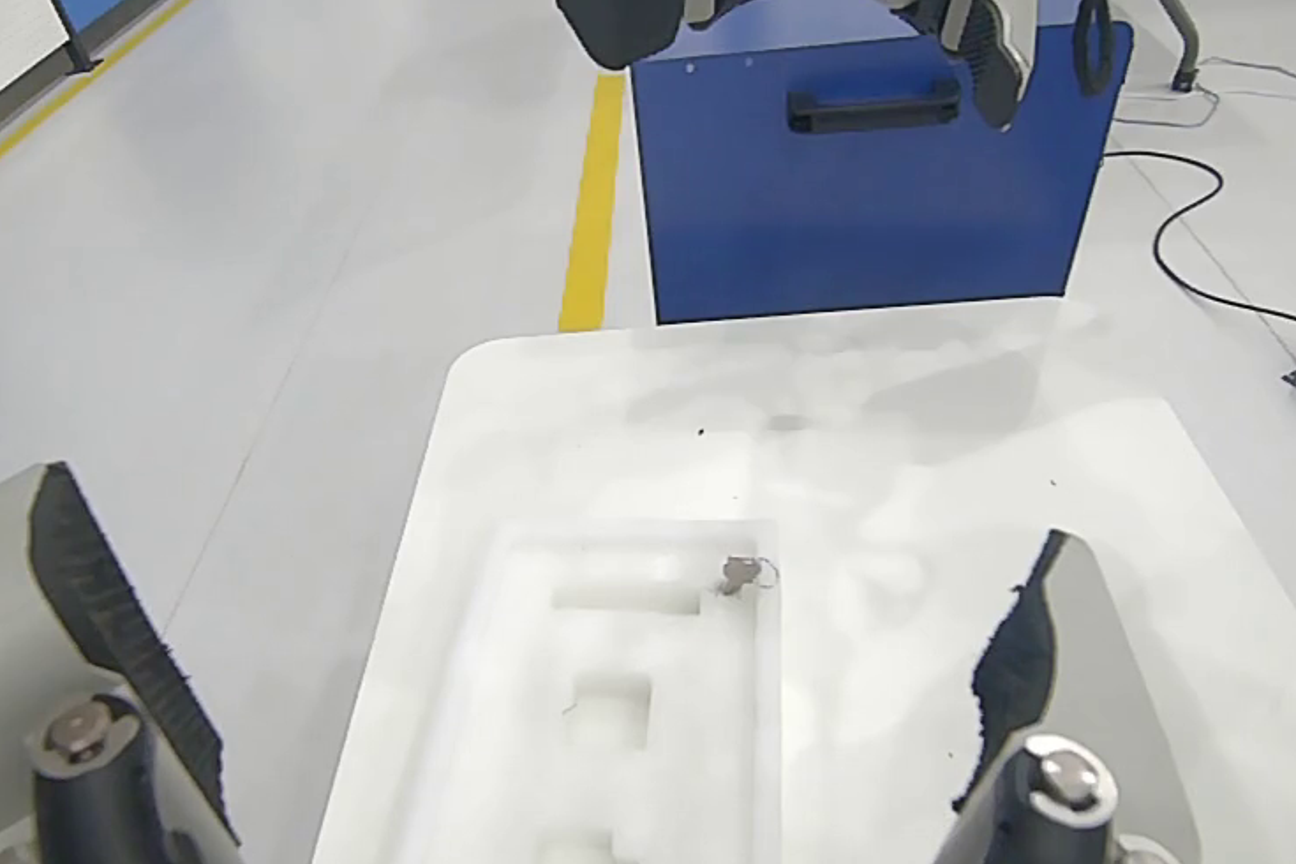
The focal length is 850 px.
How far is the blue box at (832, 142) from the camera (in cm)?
72.5
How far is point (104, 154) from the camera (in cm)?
299.3
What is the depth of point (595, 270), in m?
2.011
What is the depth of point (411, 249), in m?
2.194
